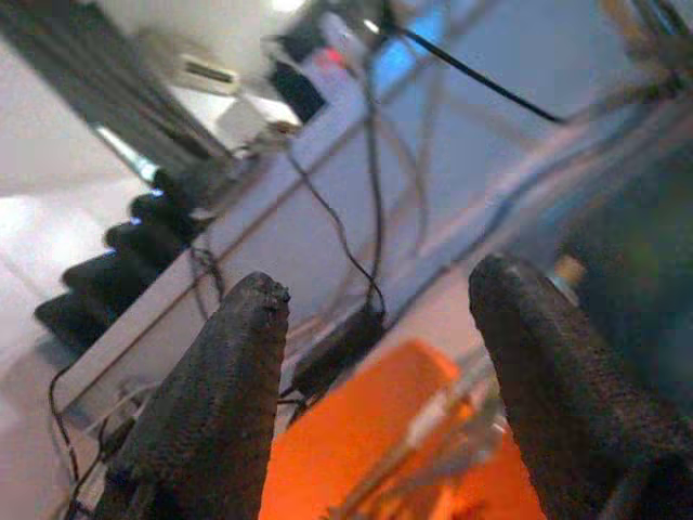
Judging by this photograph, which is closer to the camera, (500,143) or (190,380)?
(190,380)

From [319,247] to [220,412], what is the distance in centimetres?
48.0

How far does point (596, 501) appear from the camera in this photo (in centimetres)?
6.1

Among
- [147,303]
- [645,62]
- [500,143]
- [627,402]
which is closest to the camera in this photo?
[627,402]

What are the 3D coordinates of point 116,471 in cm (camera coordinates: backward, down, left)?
(-5.9, 2.8, 3.1)

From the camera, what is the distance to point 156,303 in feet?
1.951

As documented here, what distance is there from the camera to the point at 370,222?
1.723ft

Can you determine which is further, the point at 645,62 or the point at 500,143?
the point at 500,143

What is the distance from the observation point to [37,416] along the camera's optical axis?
24.95 inches

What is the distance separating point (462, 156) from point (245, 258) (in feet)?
0.955

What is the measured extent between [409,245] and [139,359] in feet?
1.390

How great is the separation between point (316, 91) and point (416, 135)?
5.85 inches

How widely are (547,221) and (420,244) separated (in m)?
0.150

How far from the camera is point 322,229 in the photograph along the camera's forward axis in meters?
0.535

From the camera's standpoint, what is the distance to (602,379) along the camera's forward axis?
6.3 centimetres

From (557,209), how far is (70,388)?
701mm

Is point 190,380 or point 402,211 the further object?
point 402,211

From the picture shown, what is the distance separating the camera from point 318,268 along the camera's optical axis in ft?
1.817

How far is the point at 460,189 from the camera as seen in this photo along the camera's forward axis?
0.512 meters

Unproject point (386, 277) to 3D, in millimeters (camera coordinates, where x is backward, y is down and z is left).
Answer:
(-558, 21, -47)

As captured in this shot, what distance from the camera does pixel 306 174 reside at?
51.3 centimetres

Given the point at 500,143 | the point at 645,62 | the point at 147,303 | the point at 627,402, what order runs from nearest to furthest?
1. the point at 627,402
2. the point at 645,62
3. the point at 500,143
4. the point at 147,303

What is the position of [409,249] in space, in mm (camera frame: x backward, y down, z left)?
(-545, -14, -75)
